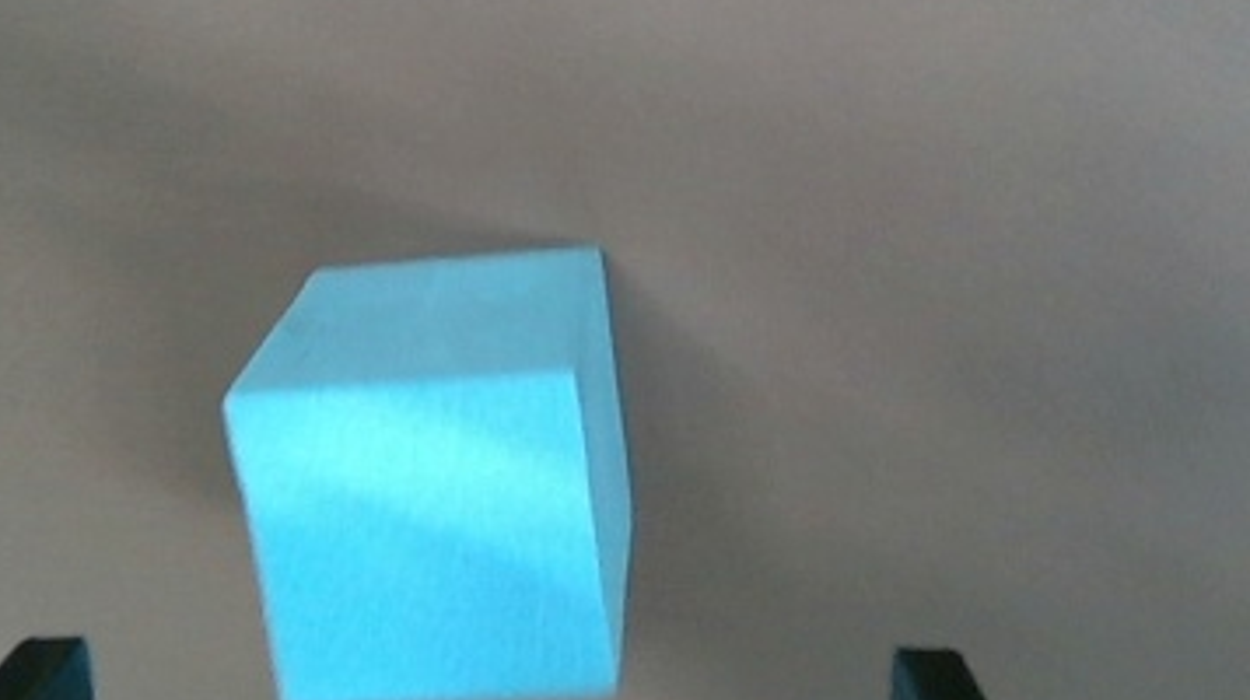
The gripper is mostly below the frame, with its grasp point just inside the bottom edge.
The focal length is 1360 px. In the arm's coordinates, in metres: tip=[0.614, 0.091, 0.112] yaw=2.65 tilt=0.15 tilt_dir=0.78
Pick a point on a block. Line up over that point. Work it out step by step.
Block: at (425, 421)
Where the gripper would land: (536, 473)
Offset right in the image ≈ -0.017 m
Offset up in the image ≈ 0.009 m
Image right, in the arm's axes = (cos(yaw), sin(yaw)) = (cos(2.65), sin(2.65)) = (-0.882, 0.472)
Image up, in the arm's axes = (-sin(yaw), cos(yaw)) = (-0.472, -0.882)
Move = offset right · image right + offset up · image up = -0.017 · (-0.882, 0.472) + 0.009 · (-0.472, -0.882) = (0.011, -0.016) m
New position = tip + move = (0.614, 0.091) + (0.011, -0.016) = (0.625, 0.075) m
Length of the move = √(0.011² + (-0.016)²) = 0.019 m
Lined up to begin with (within 0.02 m)? 0.019 < 0.02, so yes
